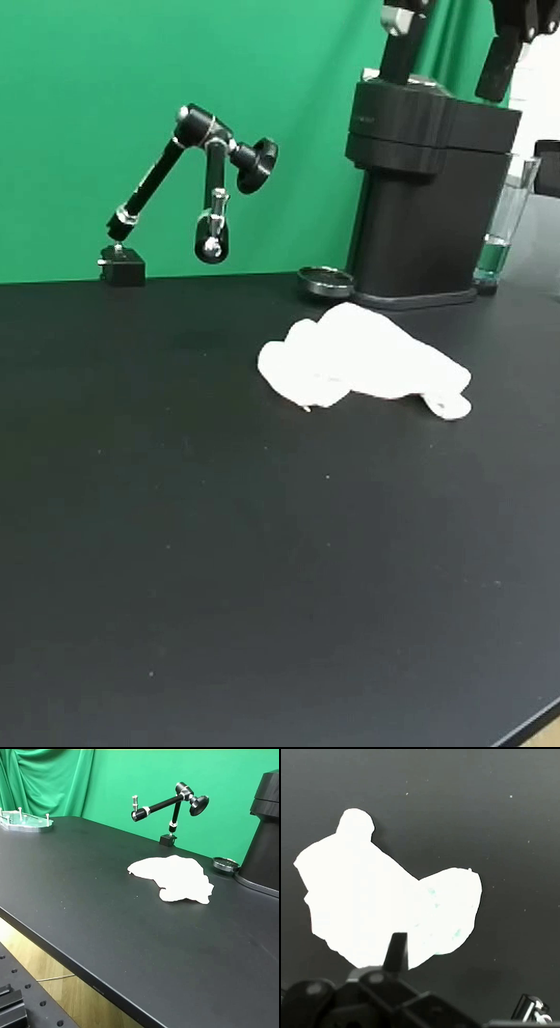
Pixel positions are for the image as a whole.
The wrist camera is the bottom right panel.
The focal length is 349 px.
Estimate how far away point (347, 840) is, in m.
0.427
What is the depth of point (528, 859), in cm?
44.4
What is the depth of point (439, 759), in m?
0.392
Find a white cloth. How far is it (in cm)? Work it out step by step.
Location: (374, 897)
Edge pixels: (298, 856), (461, 944)
Apparent size = sqrt((461 - 298)^2 + (944 - 856)^2) = 185 px
Real size ≈ 24.4 cm
Distance from the camera = focal length * real size / apparent size = 349 * 24.4 / 185 = 46.0 cm
